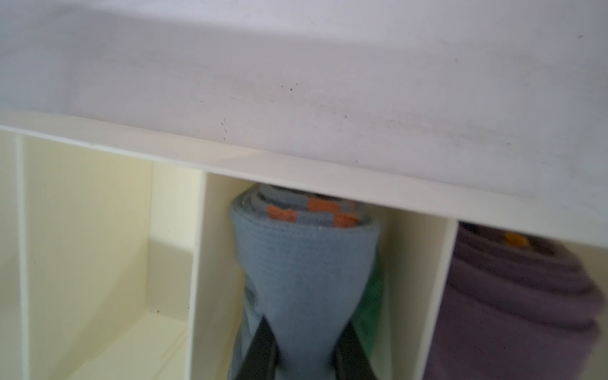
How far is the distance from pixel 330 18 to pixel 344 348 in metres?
0.136

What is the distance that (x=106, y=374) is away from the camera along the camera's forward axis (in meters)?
0.132

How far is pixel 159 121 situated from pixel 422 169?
6.12 inches

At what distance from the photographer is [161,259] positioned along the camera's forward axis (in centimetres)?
16.0

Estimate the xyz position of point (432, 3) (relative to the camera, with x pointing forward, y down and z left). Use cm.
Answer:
(11.4, -8.6, -6.3)

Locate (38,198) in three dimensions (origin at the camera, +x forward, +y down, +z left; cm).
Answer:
(10.0, 0.3, 11.0)

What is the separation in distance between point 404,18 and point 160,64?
5.45 inches

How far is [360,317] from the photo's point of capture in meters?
0.097

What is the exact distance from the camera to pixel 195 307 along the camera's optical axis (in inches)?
3.48

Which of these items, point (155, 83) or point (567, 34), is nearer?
point (567, 34)

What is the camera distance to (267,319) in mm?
77

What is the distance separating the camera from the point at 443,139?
0.408ft

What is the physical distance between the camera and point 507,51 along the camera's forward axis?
11.3cm

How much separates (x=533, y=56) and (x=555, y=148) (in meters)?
0.043

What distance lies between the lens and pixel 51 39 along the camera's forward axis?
0.487ft

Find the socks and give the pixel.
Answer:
(302,267)

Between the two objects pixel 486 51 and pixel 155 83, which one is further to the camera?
pixel 155 83
